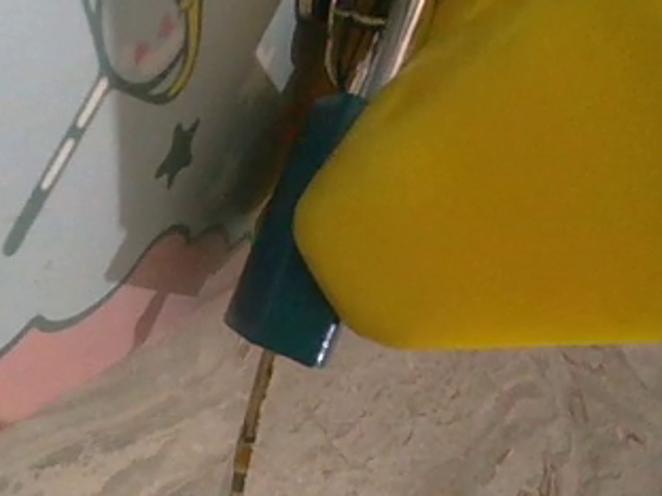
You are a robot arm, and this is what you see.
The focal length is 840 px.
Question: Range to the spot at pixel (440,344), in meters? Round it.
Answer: ~0.08 m

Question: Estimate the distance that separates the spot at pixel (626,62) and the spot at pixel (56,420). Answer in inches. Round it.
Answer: ~6 in

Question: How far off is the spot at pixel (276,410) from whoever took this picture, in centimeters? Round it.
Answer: ~23 cm

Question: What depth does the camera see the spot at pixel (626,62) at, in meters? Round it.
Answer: ~0.06 m

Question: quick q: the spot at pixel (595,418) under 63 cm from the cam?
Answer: yes

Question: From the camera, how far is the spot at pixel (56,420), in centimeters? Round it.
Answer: ~17 cm

